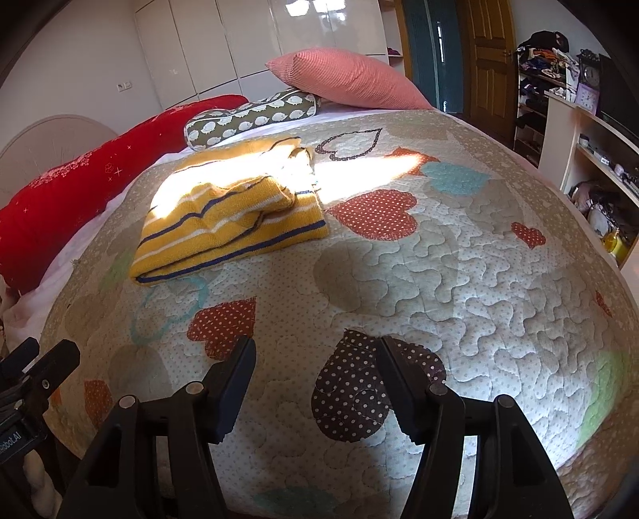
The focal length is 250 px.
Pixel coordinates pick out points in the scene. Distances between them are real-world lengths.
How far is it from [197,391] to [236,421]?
0.233 ft

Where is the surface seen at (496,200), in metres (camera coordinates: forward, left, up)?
(0.216, -0.208, 0.087)

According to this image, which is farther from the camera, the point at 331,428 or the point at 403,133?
the point at 403,133

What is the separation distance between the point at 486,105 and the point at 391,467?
303.2 centimetres

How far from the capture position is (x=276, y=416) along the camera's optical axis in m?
0.123

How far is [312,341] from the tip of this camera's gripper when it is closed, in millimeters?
27

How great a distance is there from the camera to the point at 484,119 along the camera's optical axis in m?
1.780

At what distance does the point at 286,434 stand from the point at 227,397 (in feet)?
0.207

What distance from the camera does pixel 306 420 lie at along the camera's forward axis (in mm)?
120

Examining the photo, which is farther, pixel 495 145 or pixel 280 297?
pixel 495 145

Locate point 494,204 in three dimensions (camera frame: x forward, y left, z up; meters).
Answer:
(0.213, -0.200, 0.080)

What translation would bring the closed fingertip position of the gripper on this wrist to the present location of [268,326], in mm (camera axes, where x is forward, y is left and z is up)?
(40, 34, 1)

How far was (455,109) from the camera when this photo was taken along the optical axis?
7.288 feet

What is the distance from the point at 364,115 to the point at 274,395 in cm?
62.6

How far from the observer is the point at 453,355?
0.408 ft

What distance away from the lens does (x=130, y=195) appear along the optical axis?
481mm

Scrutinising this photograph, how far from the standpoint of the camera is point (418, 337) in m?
0.140

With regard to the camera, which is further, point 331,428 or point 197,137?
point 197,137

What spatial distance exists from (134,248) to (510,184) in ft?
1.795

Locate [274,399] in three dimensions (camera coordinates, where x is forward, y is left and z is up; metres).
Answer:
(0.130, 0.024, -0.072)

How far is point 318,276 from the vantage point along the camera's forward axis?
194 mm

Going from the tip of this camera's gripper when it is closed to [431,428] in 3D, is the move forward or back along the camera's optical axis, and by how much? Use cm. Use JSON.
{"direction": "back", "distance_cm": 7.2}

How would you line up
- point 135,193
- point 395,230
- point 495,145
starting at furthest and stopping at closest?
point 135,193 → point 495,145 → point 395,230

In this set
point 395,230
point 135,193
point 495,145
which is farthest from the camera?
point 135,193

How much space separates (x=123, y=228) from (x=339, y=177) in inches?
16.38

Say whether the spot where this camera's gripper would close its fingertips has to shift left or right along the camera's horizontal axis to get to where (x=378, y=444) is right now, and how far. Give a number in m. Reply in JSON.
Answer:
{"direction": "right", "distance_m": 0.033}

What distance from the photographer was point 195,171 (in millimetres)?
262
